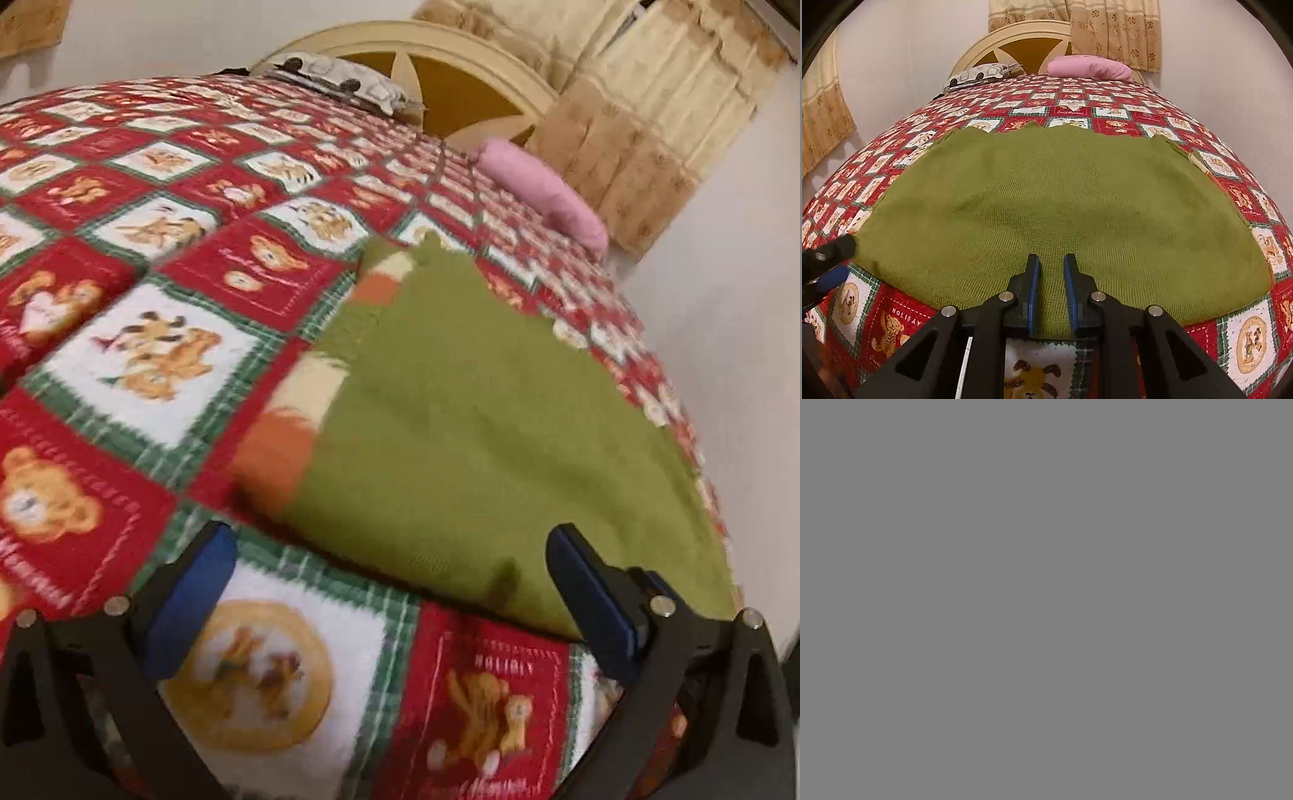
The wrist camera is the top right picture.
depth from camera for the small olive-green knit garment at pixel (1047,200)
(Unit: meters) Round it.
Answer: 0.15 m
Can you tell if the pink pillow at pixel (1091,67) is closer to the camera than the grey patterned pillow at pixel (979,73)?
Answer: yes
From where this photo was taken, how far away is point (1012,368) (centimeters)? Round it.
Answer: 7 cm
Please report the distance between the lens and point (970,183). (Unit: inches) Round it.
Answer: 7 in
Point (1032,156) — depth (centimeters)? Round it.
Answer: 20 cm
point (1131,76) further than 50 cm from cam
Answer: yes
